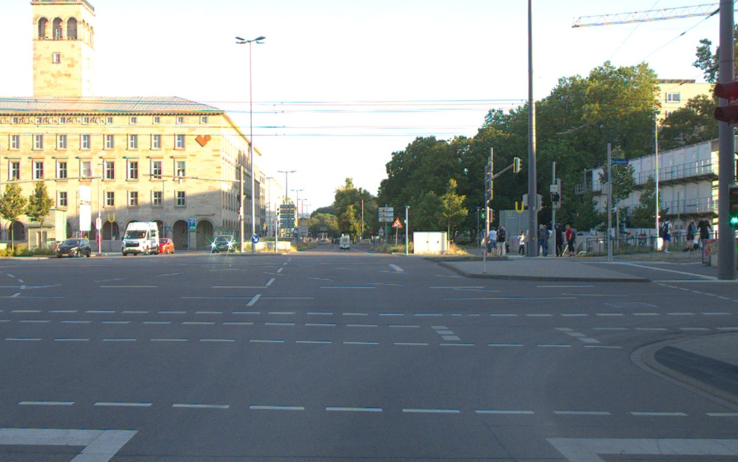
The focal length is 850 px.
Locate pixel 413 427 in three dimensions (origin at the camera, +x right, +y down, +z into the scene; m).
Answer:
(0.36, 1.55, 7.06)

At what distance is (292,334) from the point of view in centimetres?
1296

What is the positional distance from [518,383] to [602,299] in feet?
34.5

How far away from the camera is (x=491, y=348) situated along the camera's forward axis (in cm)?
1183

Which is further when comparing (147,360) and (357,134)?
(357,134)

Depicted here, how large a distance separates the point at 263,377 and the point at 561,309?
9.30 m

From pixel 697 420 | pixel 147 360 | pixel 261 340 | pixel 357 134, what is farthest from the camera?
pixel 357 134

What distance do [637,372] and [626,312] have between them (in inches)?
260

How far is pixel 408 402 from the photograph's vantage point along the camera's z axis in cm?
811

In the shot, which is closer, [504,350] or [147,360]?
[147,360]

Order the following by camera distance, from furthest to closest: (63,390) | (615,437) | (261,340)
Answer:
(261,340)
(63,390)
(615,437)

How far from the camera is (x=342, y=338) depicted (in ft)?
41.7

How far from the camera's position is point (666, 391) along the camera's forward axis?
8.92 m

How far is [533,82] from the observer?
46.6m

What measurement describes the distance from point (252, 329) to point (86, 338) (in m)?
2.59

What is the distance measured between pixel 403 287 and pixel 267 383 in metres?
13.9

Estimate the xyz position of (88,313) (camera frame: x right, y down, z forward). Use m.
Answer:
(-5.29, 1.47, 15.94)

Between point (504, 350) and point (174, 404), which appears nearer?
point (174, 404)

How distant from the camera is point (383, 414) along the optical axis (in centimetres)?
752

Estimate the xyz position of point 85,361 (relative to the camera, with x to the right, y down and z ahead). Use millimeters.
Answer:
(-3422, 1498, 10197)

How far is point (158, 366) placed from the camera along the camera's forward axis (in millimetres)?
9756

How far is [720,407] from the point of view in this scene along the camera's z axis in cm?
819

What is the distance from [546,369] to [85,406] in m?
5.36
